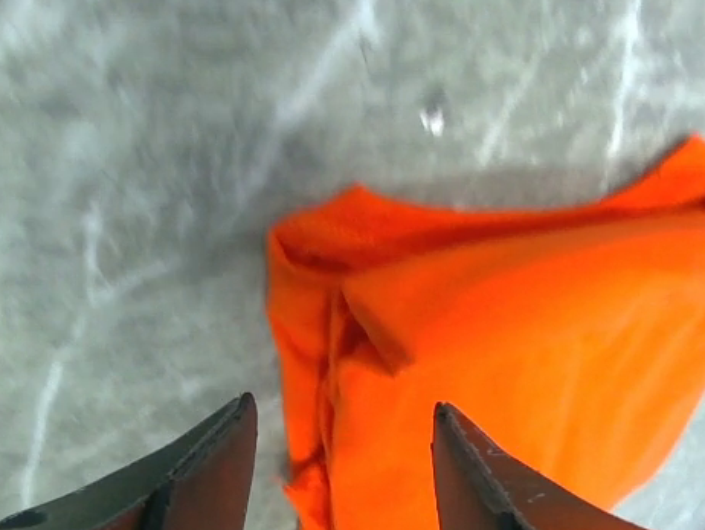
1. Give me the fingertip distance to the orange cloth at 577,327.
My estimate: 10.2 cm.
